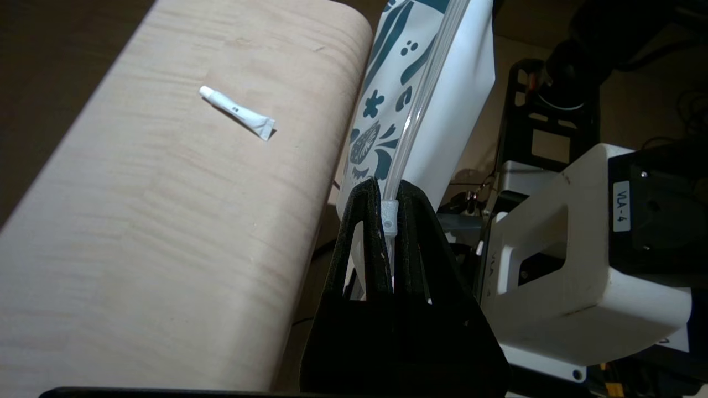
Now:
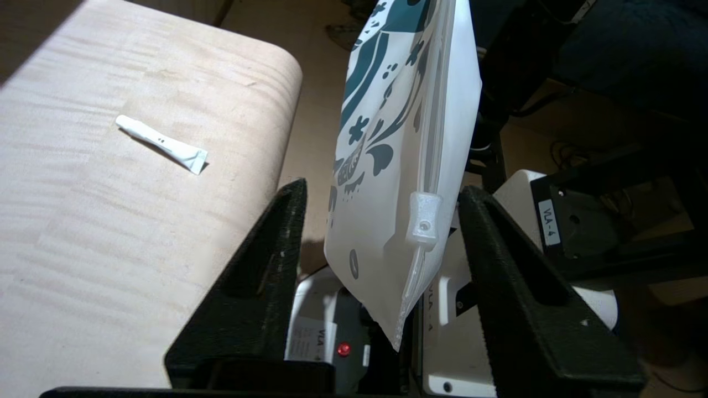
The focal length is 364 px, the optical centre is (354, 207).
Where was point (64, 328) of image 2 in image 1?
[162, 267]
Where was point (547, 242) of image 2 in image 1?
[615, 228]
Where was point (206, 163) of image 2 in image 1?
[273, 130]
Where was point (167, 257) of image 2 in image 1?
[239, 215]
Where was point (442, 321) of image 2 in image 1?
[500, 290]
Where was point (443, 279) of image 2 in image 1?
[507, 249]
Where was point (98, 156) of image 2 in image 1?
[186, 123]
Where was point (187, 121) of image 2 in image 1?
[259, 89]
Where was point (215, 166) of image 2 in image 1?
[282, 132]
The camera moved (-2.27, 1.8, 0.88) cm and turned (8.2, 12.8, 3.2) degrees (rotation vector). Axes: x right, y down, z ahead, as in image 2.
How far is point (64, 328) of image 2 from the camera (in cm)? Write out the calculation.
Match in image 1: (162, 267)
Lens distortion: small
Without the rotation = (162, 267) rotated by (-8.2, -12.8, -3.2) degrees = (37, 353)
Disparity in x = 37 - 64 = -27 px
Pixels from centre = 37 - 354 = -317 px
Depth = (focal length × move right - pixels from centre × move ahead) / disparity = (364 × (-2.27) - (-317) × 0.88) / (-27) = (-826.28 - (-278.96)) / (-27) = -547.32 / (-27) = 20.3 cm
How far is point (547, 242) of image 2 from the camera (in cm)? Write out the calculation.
Match in image 1: (615, 228)
Lens distortion: small
Without the rotation = (615, 228) rotated by (-8.2, -12.8, -3.2) degrees = (512, 264)
Disparity in x = 512 - 547 = -35 px
Pixels from centre = 512 - 354 = 158 px
Depth = (focal length × move right - pixels from centre × move ahead) / disparity = (364 × (-2.27) - 158 × 0.88) / (-35) = (-826.28 - 139.04) / (-35) = -965.32 / (-35) = 27.6 cm
